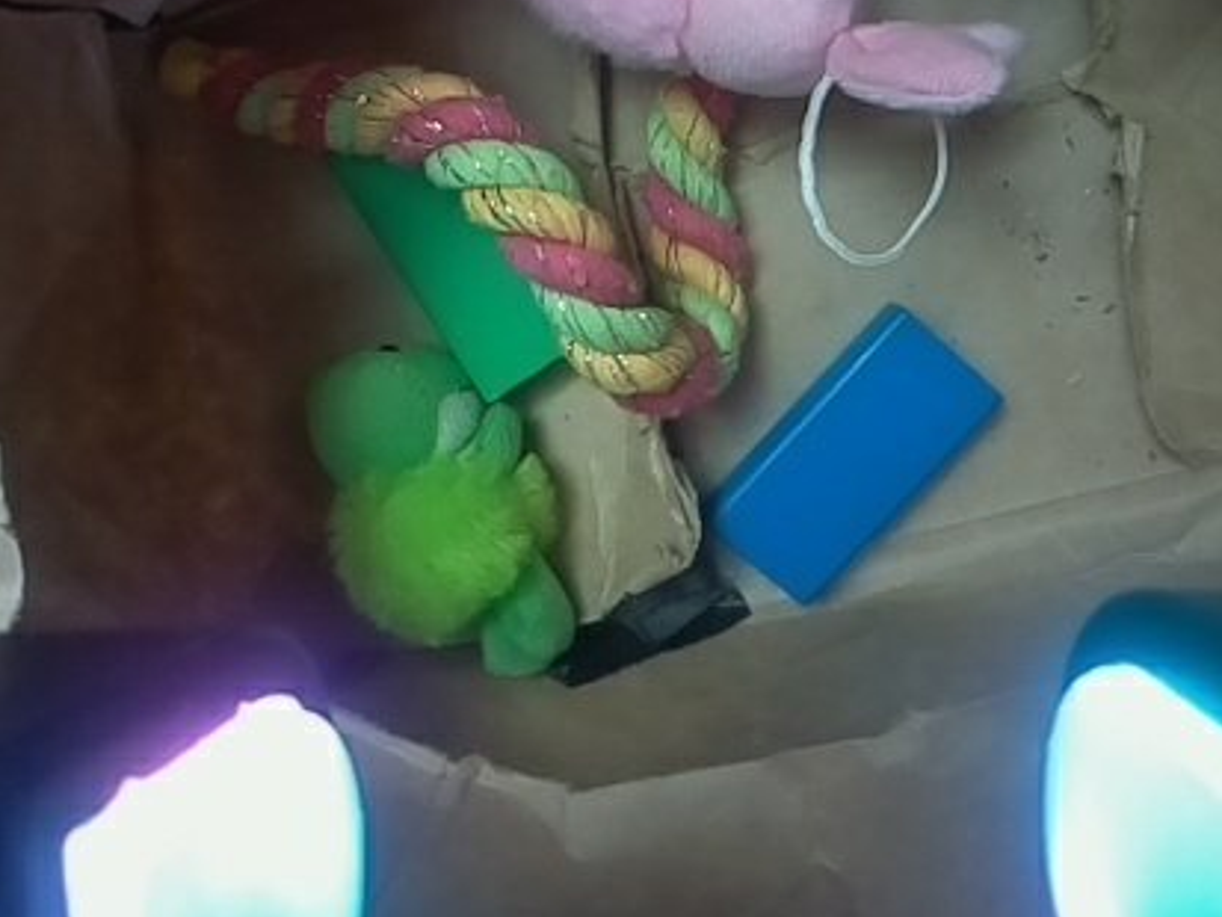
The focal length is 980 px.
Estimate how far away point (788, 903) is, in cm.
14.1
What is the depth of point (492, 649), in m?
0.208
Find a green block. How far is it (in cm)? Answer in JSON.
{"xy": [480, 303], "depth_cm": 20.6}
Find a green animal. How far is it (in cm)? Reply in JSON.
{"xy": [442, 522], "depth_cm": 19.1}
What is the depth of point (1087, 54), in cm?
20.1
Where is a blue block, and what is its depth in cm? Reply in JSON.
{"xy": [900, 403], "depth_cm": 20.8}
